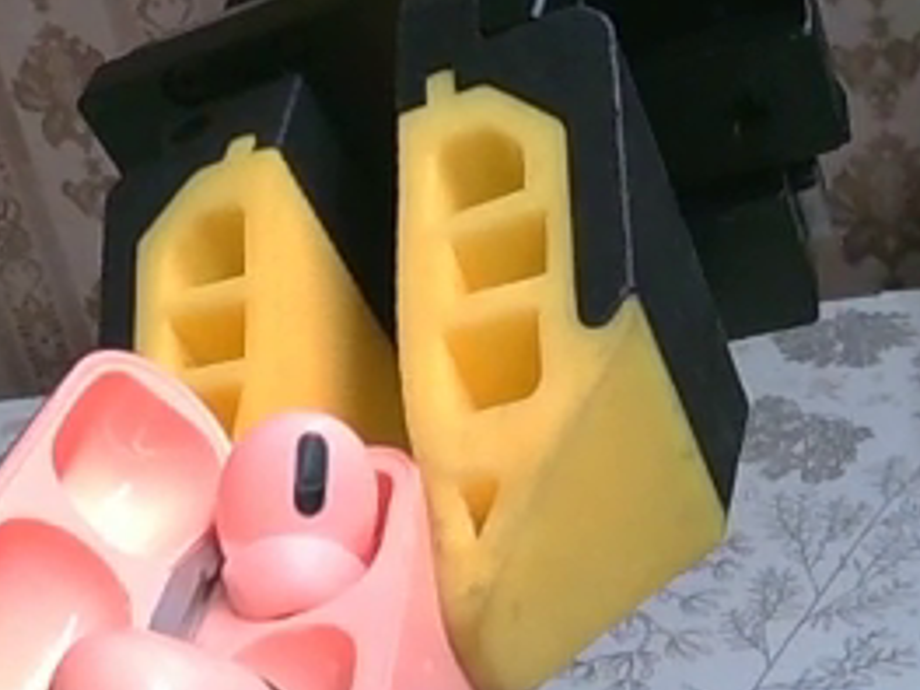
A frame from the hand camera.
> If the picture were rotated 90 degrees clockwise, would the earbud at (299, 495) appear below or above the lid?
below
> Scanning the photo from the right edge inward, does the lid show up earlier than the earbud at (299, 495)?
no
